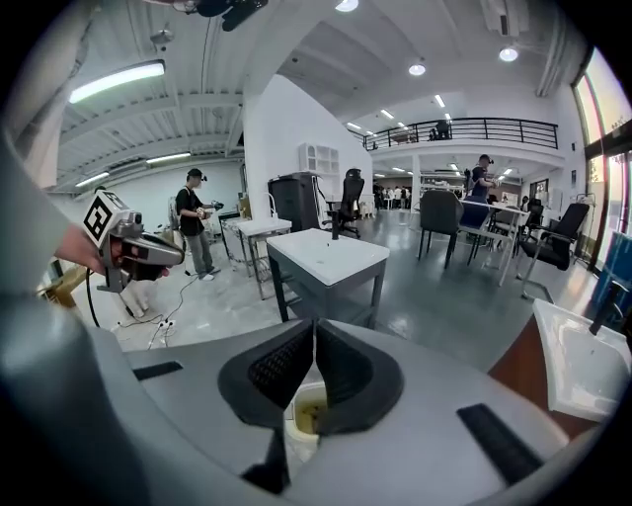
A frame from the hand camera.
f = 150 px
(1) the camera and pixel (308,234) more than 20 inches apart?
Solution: yes
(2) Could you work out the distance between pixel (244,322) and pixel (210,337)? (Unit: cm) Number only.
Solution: 33.3
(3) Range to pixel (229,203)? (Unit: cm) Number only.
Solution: 429.9
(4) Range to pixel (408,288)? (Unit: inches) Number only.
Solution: 43.6
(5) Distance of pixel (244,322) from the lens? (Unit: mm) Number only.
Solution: 1237
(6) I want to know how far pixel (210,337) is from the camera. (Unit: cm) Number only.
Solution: 103.1
